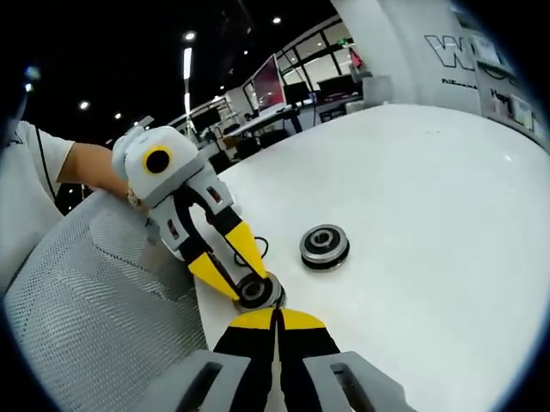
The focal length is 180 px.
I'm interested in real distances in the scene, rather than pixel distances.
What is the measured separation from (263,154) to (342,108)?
1.704m

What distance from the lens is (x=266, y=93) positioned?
65.9 centimetres

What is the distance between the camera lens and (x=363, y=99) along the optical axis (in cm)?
149.0

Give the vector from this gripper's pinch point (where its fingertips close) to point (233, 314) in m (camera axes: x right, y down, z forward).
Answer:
(-0.043, 0.025, 0.018)

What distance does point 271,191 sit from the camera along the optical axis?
0.987 feet

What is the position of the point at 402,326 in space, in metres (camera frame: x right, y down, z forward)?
(0.082, 0.072, 0.082)

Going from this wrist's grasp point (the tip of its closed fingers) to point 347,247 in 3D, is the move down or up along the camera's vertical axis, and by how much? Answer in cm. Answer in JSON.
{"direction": "up", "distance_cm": 3.7}

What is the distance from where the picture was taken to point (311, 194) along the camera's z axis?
0.248 m

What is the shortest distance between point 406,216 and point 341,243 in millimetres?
81

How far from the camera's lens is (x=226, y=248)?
22.5 centimetres

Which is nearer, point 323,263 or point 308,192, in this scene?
point 323,263

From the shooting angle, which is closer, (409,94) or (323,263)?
(323,263)

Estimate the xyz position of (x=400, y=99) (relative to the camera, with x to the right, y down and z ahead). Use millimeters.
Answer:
(1205, -1159, 1195)

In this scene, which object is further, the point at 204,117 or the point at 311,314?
the point at 204,117

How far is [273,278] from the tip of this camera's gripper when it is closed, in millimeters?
21

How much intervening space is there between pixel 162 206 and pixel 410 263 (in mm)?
231

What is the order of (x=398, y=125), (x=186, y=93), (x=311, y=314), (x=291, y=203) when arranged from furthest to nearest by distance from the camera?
(x=186, y=93)
(x=398, y=125)
(x=291, y=203)
(x=311, y=314)

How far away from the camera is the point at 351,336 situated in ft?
0.310

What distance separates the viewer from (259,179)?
0.368m

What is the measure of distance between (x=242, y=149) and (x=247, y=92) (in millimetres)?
1975

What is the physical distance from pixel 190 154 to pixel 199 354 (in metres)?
0.153

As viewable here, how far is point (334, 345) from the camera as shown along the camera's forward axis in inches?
2.37

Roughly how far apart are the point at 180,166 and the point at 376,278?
19.0cm

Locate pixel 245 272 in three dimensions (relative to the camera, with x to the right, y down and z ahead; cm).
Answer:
(-3.3, 5.7, 18.0)

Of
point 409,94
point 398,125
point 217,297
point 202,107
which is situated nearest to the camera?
point 217,297

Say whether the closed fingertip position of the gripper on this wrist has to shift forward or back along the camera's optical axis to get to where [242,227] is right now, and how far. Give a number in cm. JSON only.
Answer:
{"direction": "forward", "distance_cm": 2.1}

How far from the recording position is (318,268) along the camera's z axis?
5.70 inches
